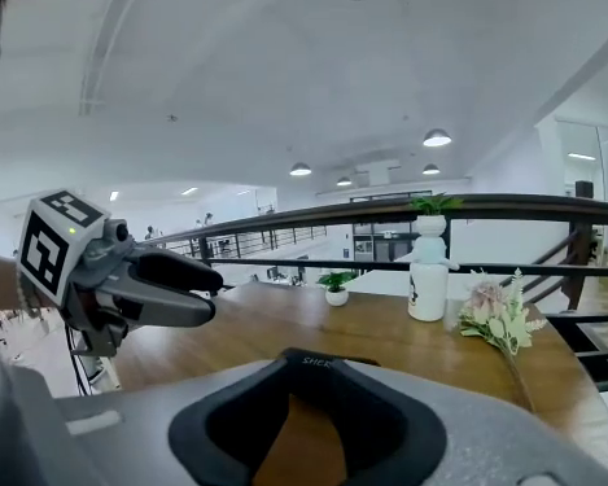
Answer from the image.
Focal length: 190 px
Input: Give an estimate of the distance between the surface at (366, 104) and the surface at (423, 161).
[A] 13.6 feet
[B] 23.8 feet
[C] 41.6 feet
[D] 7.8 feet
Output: D
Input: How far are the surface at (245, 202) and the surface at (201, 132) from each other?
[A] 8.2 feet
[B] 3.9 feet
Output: A
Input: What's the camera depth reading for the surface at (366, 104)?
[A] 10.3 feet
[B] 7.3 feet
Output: A
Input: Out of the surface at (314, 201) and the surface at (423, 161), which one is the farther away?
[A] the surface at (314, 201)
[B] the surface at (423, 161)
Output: A
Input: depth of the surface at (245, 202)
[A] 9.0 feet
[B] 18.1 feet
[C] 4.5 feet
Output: B
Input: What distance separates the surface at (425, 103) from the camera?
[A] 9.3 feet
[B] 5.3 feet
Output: A
